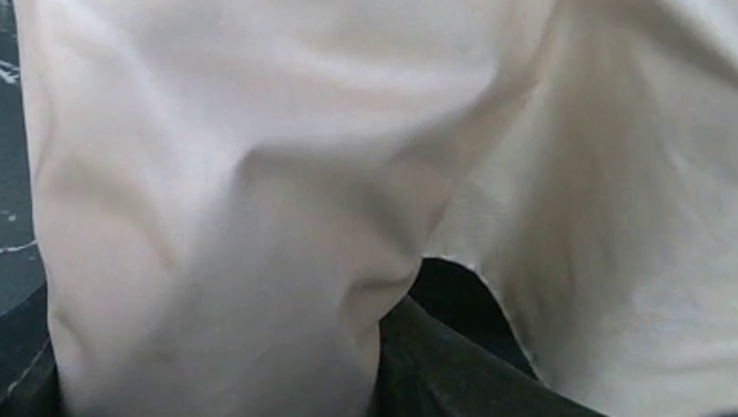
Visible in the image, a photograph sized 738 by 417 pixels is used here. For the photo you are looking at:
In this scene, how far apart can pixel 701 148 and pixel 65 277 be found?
0.321 ft

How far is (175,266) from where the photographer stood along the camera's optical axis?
0.085m

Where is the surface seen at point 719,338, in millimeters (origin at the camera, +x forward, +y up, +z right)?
(147, -21, 57)

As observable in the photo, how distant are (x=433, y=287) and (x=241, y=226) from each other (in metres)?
0.075

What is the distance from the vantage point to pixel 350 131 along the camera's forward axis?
0.093 metres

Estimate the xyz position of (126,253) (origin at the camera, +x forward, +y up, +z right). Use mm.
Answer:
(88, -5, -27)

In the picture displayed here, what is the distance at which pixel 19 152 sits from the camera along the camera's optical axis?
0.497ft

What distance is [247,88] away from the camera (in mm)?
89

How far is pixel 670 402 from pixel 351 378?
0.243 feet

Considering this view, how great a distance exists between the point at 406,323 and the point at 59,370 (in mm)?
44

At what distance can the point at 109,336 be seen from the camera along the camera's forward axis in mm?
90

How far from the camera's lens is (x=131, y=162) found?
8.6cm

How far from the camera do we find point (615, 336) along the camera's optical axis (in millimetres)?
148

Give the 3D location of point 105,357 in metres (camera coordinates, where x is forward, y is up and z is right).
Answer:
(0.090, -0.017, -0.030)

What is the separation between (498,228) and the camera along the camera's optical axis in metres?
0.145

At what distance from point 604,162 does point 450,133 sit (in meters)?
0.044

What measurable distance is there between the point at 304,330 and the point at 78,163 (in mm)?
32

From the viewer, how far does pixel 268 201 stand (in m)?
0.087
